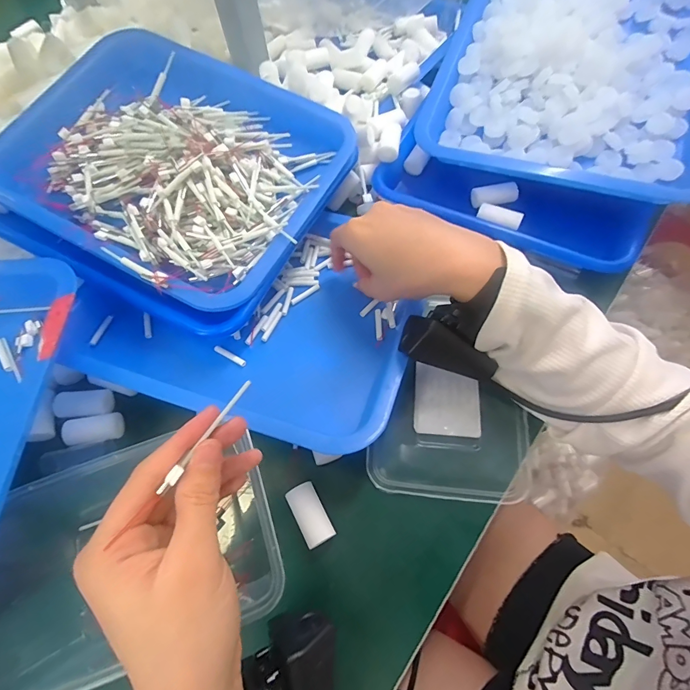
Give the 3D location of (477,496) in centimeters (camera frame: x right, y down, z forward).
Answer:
(9.6, 11.0, 28.0)

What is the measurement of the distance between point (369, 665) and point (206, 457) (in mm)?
175

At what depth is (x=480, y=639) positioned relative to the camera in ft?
1.463

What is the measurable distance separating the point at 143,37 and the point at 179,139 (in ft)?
0.422

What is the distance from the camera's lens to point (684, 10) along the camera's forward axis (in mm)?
411

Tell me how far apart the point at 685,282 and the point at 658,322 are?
0.123m

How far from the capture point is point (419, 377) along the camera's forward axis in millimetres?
318

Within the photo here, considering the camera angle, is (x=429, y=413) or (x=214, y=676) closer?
(x=214, y=676)

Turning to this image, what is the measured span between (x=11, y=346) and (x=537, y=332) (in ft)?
1.212

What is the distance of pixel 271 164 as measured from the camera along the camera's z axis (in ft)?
1.136

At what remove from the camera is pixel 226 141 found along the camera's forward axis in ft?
1.098

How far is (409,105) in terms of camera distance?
1.411ft

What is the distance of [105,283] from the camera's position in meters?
0.307

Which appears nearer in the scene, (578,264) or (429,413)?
(429,413)

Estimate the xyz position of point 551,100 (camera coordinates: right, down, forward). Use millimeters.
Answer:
(197, -234, 374)

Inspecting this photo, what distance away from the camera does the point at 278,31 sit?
1.697 feet

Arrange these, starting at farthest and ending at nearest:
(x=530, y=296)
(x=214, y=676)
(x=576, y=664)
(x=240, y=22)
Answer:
(x=240, y=22) > (x=576, y=664) > (x=530, y=296) > (x=214, y=676)

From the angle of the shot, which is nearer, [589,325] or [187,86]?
[589,325]

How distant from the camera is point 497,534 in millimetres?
466

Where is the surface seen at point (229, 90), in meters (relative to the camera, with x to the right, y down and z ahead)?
(-0.113, -0.249, 0.381)

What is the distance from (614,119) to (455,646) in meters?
0.576

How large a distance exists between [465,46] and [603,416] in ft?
1.280

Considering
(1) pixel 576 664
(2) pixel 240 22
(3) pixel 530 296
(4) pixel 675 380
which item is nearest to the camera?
(3) pixel 530 296
